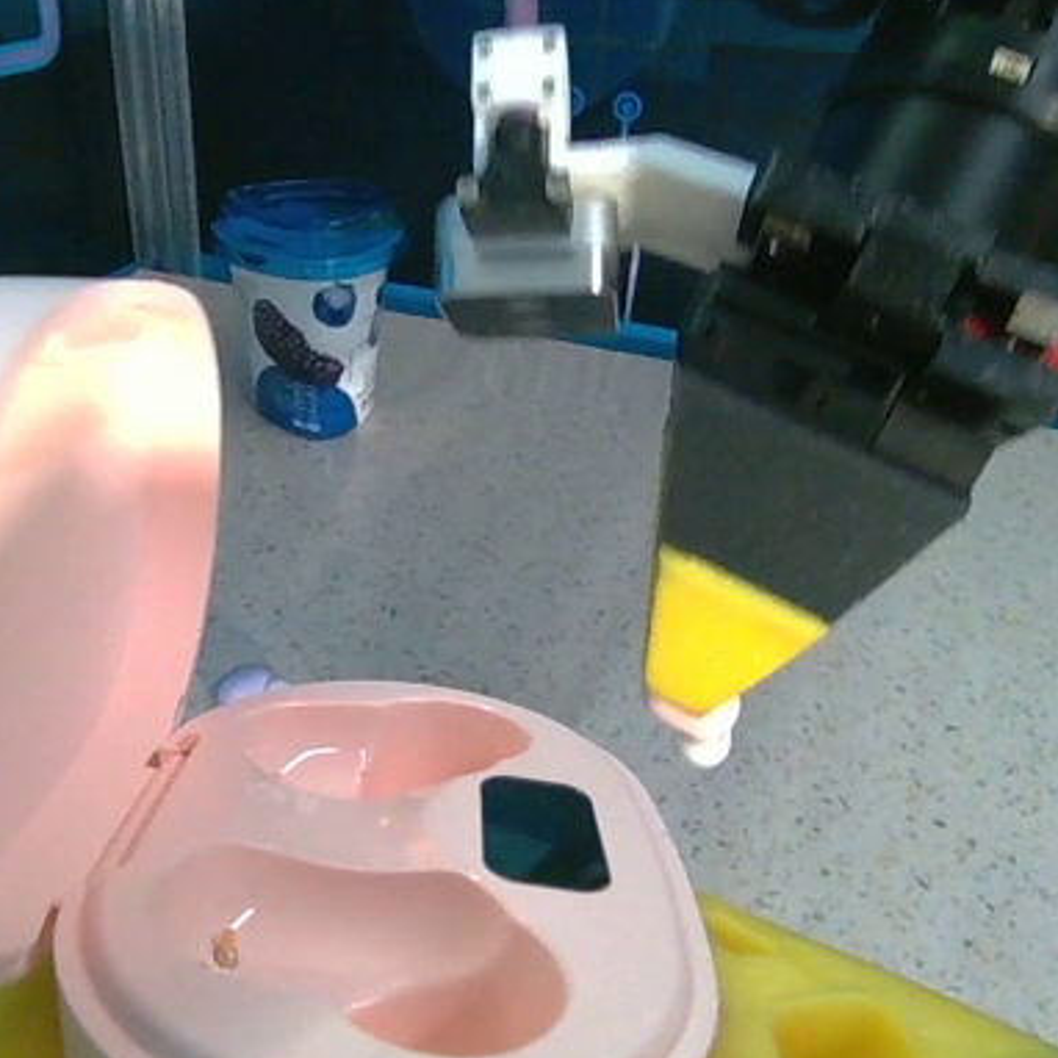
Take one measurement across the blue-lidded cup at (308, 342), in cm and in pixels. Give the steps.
Real size ≈ 12.6 cm
Endpoints: (308, 181), (308, 436)
Apparent size = 436 - 181 = 255 px
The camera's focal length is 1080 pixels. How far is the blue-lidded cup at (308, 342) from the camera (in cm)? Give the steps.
Depth = focal length * real size / apparent size = 1080 * 12.6 / 255 = 53.4 cm
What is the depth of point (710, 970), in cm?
6.3
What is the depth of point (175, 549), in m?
0.093
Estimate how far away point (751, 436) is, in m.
0.204
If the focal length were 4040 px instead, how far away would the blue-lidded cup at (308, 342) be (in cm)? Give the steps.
Depth = focal length * real size / apparent size = 4040 * 12.6 / 255 = 199.6 cm
